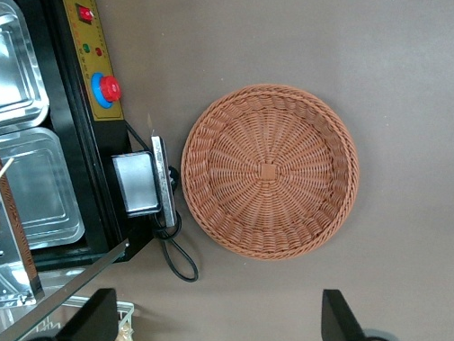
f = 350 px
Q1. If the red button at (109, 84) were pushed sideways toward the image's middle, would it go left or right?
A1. right

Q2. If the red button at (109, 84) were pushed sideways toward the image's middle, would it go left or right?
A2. right

